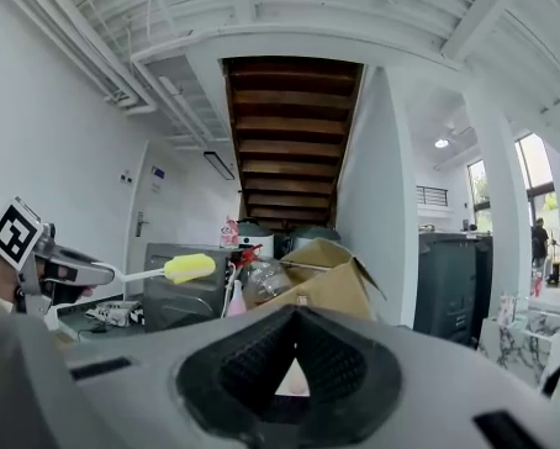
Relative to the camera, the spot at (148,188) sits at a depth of 227 centimeters.
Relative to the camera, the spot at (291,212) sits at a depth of 275 centimeters.
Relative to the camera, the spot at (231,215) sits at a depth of 417 centimeters.
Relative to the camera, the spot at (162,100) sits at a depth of 168 centimeters.
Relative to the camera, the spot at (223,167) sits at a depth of 316 centimeters.
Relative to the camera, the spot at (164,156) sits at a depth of 249 centimeters.
